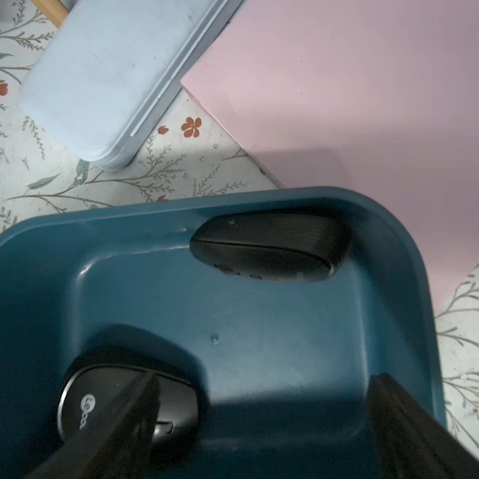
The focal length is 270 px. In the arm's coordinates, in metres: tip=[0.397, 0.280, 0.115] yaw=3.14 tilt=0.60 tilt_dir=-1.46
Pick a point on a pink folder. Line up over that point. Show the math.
Pink folder: at (433, 105)
Spot straight below the gripper: (277, 329)
Offset right in the picture ≈ 0.112 m
Offset up in the picture ≈ 0.149 m
Picture right, in the arm's axes = (cos(yaw), sin(yaw)) = (cos(3.14), sin(3.14)) = (-1.000, 0.002)
Picture up, in the arm's axes = (-sin(yaw), cos(yaw)) = (-0.002, -1.000)
Move = offset right × picture right + offset up × picture up = 0.112 × (-1.000, 0.002) + 0.149 × (-0.002, -1.000) = (-0.112, -0.149) m
Goal = tip + move = (0.397, 0.280) + (-0.112, -0.149) = (0.285, 0.131) m
Length of the move = √((-0.112)² + (-0.149)²) = 0.186 m
Lined up before moving (within 0.02 m)? 0.186 ≥ 0.02, so no
